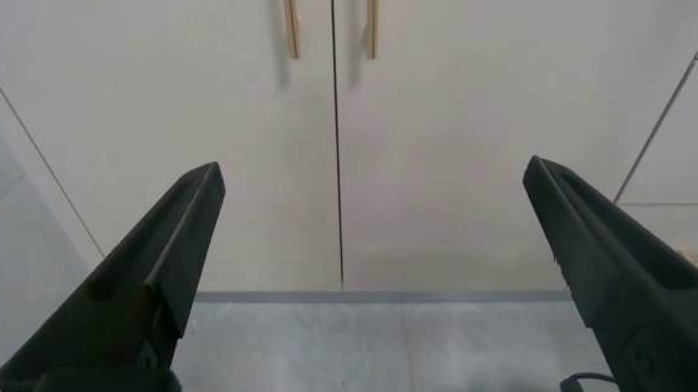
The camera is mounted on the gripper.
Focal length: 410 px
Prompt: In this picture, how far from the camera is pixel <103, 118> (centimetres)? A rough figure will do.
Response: 48

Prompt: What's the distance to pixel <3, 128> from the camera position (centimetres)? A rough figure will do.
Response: 49

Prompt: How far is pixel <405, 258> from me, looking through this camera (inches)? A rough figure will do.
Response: 26

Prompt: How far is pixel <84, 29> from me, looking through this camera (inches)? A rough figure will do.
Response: 16

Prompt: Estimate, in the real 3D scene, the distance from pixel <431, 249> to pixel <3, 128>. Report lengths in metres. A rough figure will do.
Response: 0.60

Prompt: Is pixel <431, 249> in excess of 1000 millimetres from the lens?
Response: no

